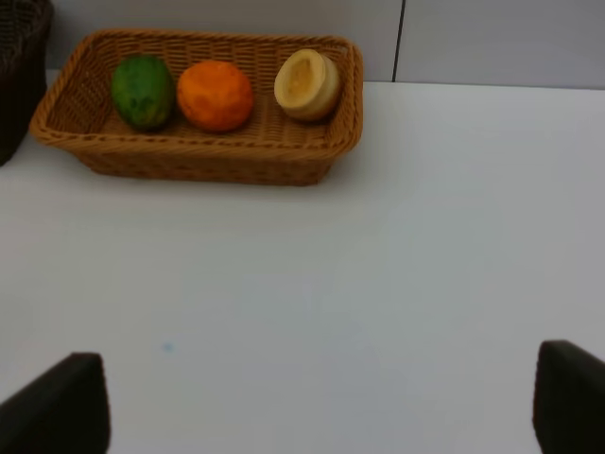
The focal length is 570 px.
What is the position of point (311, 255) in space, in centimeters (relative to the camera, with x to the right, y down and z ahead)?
(0.9, 2.2, 50.0)

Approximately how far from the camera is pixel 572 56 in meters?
0.638

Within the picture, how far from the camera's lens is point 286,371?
0.424 m

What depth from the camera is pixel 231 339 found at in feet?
1.455

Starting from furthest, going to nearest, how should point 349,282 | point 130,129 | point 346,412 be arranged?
1. point 130,129
2. point 349,282
3. point 346,412

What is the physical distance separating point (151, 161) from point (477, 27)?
0.377 metres

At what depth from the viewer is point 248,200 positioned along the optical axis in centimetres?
54.8

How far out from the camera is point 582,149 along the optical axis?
23.28 inches

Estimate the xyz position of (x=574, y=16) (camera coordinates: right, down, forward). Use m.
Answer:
(0.288, -0.225, 0.604)

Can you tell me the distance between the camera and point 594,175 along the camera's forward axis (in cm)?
56.5

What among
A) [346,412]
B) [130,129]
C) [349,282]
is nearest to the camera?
[346,412]

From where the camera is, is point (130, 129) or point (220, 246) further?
point (130, 129)

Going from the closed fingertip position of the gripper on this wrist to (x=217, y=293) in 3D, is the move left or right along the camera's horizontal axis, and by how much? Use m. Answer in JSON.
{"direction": "left", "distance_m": 0.074}

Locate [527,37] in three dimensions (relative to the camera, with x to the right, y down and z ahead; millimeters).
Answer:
(247, -211, 626)

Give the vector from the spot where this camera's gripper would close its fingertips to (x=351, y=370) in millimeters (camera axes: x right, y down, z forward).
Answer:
(33, 73, 304)

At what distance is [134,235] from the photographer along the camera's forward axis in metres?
0.520

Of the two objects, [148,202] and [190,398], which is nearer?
[190,398]

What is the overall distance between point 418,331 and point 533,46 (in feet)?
1.235

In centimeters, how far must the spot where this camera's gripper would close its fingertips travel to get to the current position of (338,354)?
32.0

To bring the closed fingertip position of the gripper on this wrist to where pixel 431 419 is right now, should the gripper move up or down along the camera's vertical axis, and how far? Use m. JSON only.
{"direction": "down", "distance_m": 0.100}

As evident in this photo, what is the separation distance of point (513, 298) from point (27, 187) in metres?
0.462

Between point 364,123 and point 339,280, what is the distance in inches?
8.73

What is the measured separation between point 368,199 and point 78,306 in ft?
0.900

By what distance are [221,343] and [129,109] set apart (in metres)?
0.261

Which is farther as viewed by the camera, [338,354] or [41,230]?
[41,230]

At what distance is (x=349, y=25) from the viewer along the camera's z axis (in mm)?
632

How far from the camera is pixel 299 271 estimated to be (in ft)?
1.600
